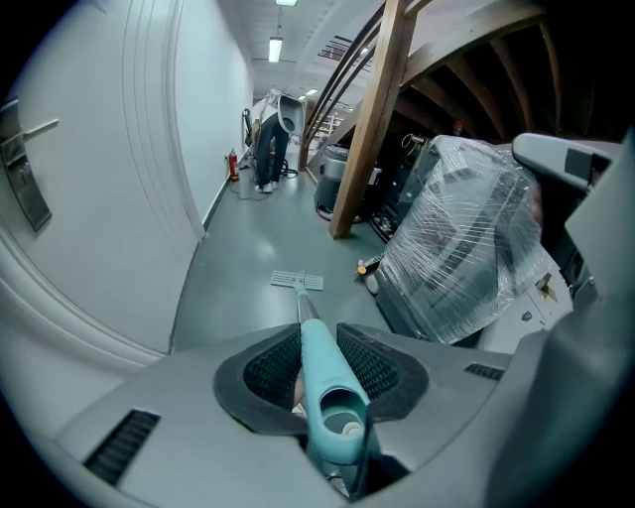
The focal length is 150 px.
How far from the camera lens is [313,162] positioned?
2.722 metres

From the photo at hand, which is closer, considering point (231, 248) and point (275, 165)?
point (231, 248)

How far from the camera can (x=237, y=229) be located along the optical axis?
1507 millimetres

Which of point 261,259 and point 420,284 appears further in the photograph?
point 261,259

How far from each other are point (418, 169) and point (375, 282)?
0.855 m

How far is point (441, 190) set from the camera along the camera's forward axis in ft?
1.946

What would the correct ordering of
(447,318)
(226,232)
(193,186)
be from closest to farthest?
(447,318), (193,186), (226,232)

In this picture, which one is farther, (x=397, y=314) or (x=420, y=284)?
(x=397, y=314)

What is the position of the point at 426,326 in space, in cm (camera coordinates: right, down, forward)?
(65.2, 44.8, 72.6)

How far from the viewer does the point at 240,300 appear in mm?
994

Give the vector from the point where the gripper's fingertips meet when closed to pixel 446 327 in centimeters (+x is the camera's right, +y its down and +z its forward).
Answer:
(70.8, 36.5, 51.1)

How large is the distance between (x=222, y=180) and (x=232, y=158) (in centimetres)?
48.0

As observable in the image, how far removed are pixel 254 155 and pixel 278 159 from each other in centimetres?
36.1

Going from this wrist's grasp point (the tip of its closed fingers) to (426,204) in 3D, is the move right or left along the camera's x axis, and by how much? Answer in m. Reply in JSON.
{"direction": "right", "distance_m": 0.585}

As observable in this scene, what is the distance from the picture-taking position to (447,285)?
60.5 cm

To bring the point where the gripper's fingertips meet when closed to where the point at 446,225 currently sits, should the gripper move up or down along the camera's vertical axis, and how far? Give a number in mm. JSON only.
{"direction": "up", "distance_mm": 181}

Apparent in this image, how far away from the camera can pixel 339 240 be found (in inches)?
65.03

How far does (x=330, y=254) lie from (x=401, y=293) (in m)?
0.758

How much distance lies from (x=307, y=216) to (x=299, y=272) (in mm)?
883

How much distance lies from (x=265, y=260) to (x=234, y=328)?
0.621 meters

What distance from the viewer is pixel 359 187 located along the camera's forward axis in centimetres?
122.4

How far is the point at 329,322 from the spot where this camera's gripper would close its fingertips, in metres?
0.999

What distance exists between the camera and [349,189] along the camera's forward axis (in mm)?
1222

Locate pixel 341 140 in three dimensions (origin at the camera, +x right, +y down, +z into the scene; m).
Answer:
(0.315, -1.407, 1.624)

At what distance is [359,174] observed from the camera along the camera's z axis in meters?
1.136

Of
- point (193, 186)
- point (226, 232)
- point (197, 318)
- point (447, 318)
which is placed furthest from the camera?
point (226, 232)

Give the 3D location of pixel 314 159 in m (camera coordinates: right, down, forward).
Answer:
(-0.053, -1.801, 2.641)
